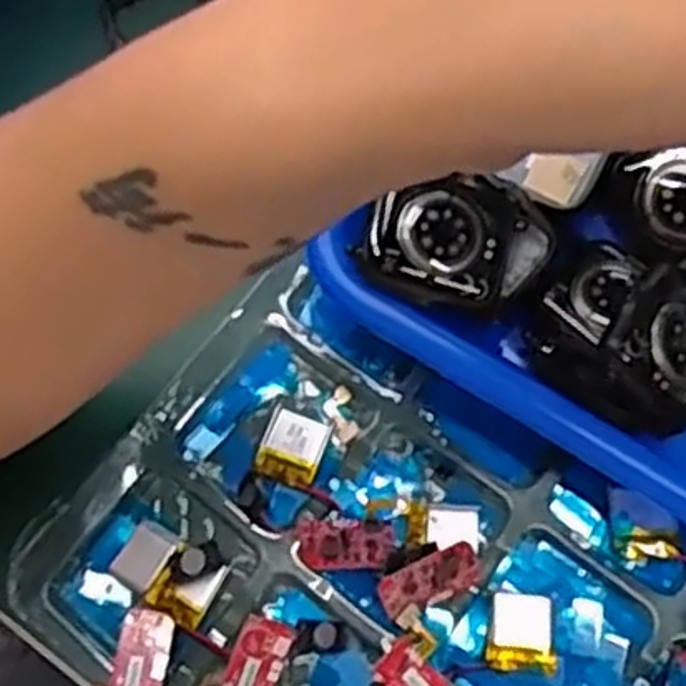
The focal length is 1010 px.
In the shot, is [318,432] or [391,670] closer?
[391,670]

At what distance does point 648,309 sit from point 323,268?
9.0cm

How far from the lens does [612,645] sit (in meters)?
0.29

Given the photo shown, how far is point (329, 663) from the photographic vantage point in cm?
29.2

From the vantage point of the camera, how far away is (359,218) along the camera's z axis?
0.915 feet

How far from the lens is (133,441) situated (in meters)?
0.30

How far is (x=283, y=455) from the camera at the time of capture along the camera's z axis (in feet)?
0.99

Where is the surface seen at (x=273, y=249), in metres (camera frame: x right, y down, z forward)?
(-0.012, -0.016, 0.178)

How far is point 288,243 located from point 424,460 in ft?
0.47

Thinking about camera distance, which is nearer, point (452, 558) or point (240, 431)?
point (452, 558)

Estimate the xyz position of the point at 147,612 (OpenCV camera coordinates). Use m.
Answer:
(-0.055, 0.075, 0.288)

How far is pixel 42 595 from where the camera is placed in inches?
11.36

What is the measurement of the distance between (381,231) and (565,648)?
127 mm

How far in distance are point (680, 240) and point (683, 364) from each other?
42 mm

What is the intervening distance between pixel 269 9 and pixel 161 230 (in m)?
0.04

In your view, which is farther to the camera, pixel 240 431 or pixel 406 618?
pixel 240 431

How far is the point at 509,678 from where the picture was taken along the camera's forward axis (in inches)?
11.22

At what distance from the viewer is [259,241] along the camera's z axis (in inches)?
6.78

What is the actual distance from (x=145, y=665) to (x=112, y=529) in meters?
0.04

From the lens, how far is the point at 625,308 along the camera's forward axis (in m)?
0.28

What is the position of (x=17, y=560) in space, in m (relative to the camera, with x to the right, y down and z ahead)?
(-0.092, 0.062, 0.293)
